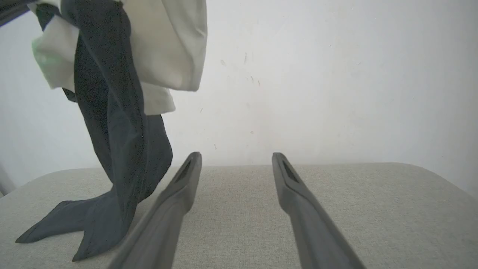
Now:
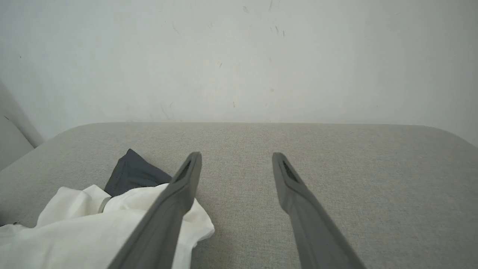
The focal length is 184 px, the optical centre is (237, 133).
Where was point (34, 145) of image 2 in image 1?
[5, 193]
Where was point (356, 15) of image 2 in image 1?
[322, 65]
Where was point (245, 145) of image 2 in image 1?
[224, 195]
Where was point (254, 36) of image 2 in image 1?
[232, 84]
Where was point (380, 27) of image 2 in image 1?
[345, 75]
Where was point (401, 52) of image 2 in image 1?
[367, 95]
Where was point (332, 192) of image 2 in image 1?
hidden
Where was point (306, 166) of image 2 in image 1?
[285, 217]
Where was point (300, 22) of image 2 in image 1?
[274, 72]
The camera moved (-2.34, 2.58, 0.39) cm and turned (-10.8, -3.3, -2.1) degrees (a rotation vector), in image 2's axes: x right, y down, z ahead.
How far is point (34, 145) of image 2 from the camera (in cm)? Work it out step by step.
Match in image 1: (5, 193)
Lens distortion: too large to triangulate
Estimated depth ≈ 92.0 cm
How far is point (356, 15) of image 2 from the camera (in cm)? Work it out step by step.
Match in image 1: (322, 65)
Lens distortion: too large to triangulate
Estimated depth ≈ 43.4 cm
